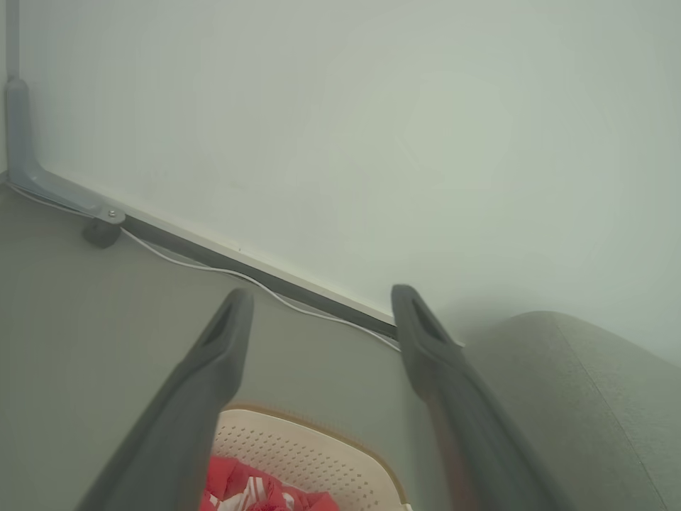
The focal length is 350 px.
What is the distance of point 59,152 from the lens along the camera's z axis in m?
0.606

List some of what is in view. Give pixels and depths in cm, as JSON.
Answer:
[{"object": "clothing", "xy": [244, 489], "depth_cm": 42.7}]

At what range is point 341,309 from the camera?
834 mm

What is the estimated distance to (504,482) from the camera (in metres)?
0.057

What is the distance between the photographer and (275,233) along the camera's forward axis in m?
0.712

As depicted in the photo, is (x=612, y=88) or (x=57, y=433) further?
(x=612, y=88)

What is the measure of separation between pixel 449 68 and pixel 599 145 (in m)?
0.284

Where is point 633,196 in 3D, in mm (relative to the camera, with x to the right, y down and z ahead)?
(519, -105, 621)

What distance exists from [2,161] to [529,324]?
95.5 centimetres

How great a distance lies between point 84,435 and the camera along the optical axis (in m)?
0.439

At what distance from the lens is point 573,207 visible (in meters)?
0.642

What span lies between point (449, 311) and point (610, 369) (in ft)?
1.114

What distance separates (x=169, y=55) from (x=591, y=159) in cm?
69.4

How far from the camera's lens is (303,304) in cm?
81.1

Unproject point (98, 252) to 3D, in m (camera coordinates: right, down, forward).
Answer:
(-0.456, -0.006, 0.634)

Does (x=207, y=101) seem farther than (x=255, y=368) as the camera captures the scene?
No

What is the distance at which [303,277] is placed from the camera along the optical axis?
0.786 metres

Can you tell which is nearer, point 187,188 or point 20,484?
point 20,484
